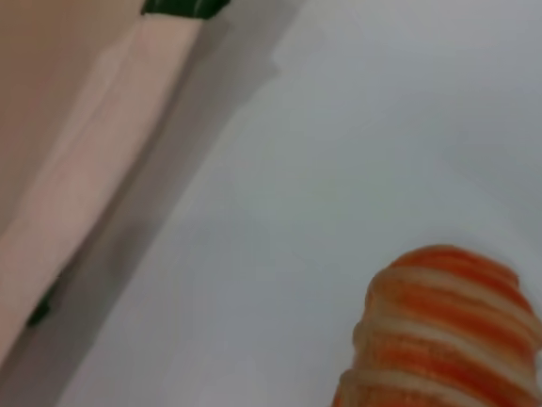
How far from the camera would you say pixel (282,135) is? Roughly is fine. about 27 cm
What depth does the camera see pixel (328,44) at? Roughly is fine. about 27 cm
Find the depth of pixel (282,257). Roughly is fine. about 26 cm
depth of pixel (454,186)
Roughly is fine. about 24 cm
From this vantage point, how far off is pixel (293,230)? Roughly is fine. about 26 cm
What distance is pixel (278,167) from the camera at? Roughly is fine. about 27 cm
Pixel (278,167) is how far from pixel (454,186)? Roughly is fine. about 8 cm
